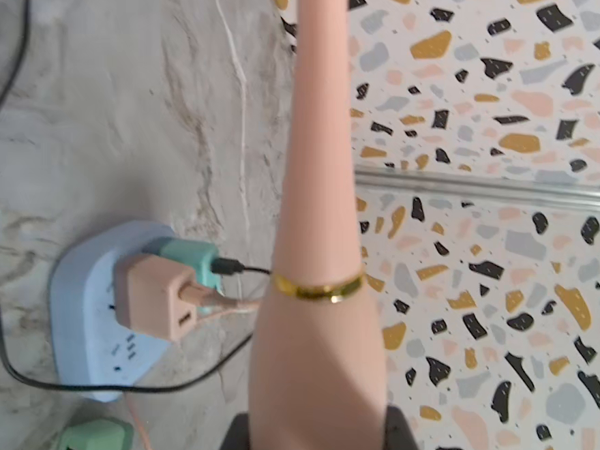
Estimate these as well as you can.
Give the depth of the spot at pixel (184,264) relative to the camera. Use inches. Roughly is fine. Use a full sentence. The distance between the lens and the spot at pixel (184,264) is 12 in.
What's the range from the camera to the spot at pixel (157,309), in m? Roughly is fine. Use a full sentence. The spot at pixel (157,309) lies at roughly 0.28 m from the camera.
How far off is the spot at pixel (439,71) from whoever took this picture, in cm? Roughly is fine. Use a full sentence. The spot at pixel (439,71) is at a depth of 64 cm.
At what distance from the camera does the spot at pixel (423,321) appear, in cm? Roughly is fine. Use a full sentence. The camera is separated from the spot at pixel (423,321) by 84 cm.
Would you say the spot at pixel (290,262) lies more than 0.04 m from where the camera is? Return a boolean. True
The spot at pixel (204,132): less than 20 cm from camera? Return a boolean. False
